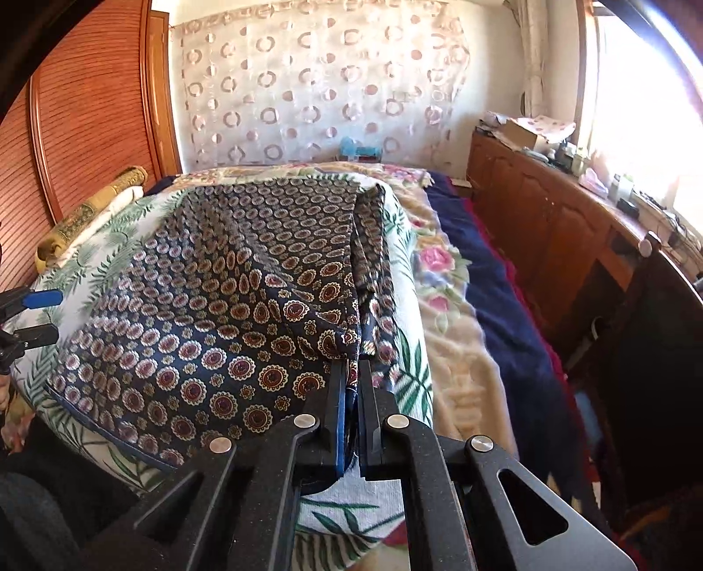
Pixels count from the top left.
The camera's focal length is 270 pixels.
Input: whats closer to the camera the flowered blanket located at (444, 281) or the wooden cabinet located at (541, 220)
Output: Going with the flowered blanket.
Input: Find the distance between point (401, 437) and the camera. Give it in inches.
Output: 2.8 in or so.
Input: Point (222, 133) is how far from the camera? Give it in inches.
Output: It's roughly 70.4 in from the lens.
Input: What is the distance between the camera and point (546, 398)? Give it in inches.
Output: Somewhere near 17.2 in.
